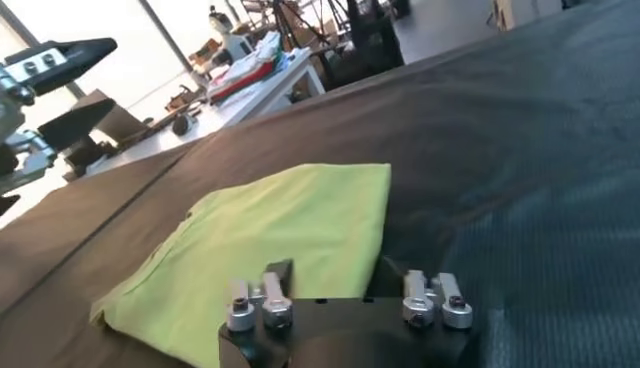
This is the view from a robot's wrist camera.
The direct distance between the shirt at [291, 225] and the spot at pixel [75, 211] works out to 863 millimetres.
Of the two, the shirt at [291, 225] and the spot at pixel [502, 337], the one nearest the camera is the spot at pixel [502, 337].
As the crow flies, the spot at pixel [381, 260] to the spot at pixel [502, 337] is 99 millimetres.
Looking at the spot at pixel [119, 197] and the spot at pixel [567, 216], the one further back is the spot at pixel [119, 197].
